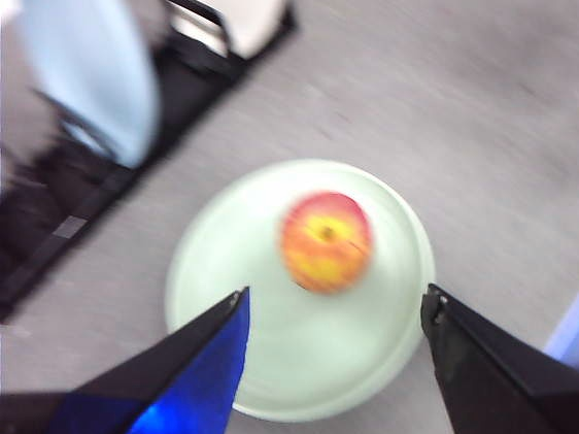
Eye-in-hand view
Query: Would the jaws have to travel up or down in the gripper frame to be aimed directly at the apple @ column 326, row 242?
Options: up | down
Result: down
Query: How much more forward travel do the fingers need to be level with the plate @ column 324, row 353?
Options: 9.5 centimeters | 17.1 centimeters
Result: 17.1 centimeters
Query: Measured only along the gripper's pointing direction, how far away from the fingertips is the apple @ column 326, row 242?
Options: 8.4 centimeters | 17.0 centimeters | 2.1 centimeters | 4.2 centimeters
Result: 17.0 centimeters
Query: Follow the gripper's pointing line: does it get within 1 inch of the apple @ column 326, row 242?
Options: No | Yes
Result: No
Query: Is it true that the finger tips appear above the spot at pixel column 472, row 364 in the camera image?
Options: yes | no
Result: yes
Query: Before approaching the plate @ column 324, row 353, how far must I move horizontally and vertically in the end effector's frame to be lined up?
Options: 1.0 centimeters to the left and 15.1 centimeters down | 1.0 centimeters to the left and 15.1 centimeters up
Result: 1.0 centimeters to the left and 15.1 centimeters down
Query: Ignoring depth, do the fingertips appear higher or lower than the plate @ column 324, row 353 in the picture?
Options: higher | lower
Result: higher
